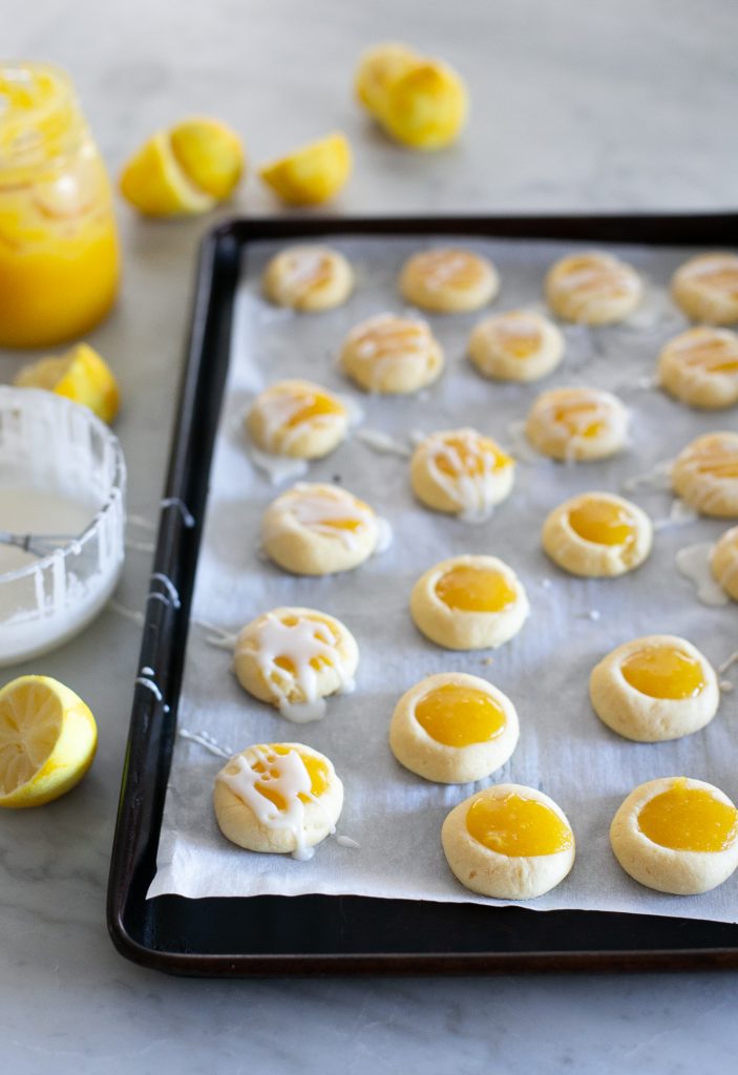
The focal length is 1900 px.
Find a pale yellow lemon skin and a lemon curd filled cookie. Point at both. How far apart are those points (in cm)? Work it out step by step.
Pale yellow lemon skin: pixel (184, 169), depth: about 98.3 cm
Lemon curd filled cookie: pixel (508, 843), depth: about 65.9 cm
Gap across the image: about 33.1 cm
Depth gap = 98.3 - 65.9 = 32.4 cm
Straight-line distance = sqrt(gap across the image^2 + depth gap^2) = sqrt(33.1^2 + 32.4^2) = 46.3 cm
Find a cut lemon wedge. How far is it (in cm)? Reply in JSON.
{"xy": [76, 379], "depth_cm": 83.0}
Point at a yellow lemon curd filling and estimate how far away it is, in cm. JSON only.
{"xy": [517, 826], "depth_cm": 66.6}
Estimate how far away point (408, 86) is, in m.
1.016
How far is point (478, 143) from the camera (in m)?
1.059
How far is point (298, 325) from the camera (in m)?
0.915
